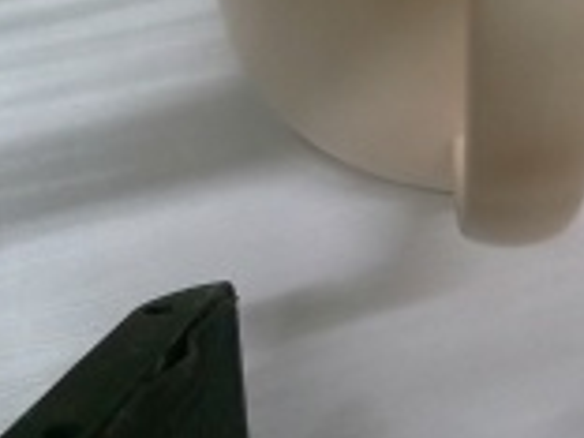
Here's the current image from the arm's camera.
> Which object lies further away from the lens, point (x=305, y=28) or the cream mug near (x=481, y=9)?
Point (x=305, y=28) is farther.
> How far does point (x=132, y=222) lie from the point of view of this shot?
Depth: 0.136 m.
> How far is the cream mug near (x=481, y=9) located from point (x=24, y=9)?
Around 0.126 m.
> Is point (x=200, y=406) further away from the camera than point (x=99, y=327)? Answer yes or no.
no
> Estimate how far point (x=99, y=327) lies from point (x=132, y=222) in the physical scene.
Around 0.018 m, point to point.
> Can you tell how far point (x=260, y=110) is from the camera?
That's 0.144 m.
